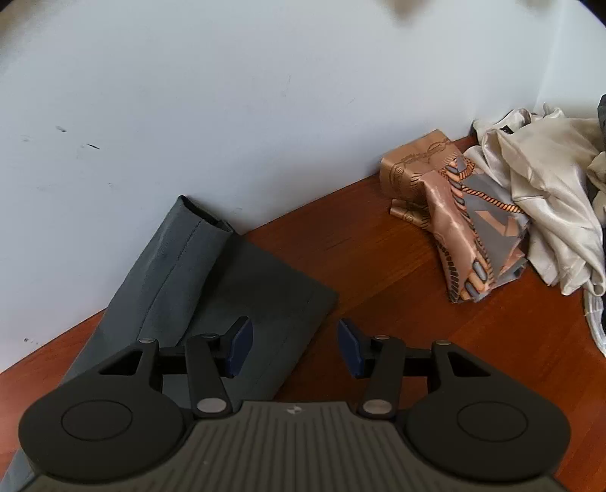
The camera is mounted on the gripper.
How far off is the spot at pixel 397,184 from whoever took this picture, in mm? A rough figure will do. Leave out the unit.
214
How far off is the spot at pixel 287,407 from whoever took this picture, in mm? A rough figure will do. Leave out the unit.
54
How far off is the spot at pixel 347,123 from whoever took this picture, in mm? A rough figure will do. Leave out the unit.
218
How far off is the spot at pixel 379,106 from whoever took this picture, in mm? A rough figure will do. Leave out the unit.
217
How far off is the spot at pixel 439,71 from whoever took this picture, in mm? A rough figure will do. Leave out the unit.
208
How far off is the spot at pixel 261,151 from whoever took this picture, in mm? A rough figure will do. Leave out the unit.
202
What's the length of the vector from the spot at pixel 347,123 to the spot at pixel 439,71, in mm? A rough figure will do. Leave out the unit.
119
